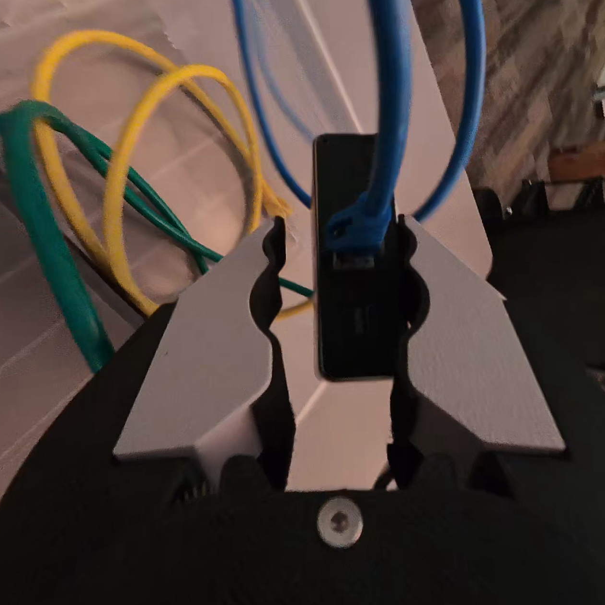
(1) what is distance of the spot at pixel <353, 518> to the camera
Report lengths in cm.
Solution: 5.5 cm
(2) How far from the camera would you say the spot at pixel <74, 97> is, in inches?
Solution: 8.3 in
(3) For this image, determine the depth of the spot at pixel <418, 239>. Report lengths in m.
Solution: 0.112 m
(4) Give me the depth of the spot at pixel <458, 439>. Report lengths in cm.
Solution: 6.7 cm
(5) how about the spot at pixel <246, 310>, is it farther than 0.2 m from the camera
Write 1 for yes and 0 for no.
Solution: 0
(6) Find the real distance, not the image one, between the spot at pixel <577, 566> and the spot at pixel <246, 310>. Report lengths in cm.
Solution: 7.3 cm
